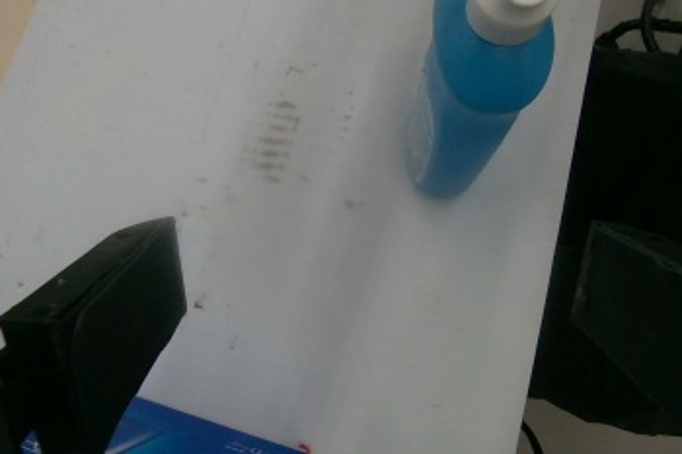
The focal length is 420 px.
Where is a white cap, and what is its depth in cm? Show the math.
Position in the image: (509, 10)
Edge pixels: (466, 15), (550, 15)
Size in the image = 550 - 466 = 84 px
Physical size: about 3.1 cm
Distance from the camera = focal length * physical size / size in the image = 420 * 3.1 / 84 = 15.5 cm
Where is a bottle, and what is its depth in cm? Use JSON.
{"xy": [488, 61], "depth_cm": 18.2}
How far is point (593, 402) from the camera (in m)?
0.389
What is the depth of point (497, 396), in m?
0.304
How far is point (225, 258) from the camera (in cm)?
33.8
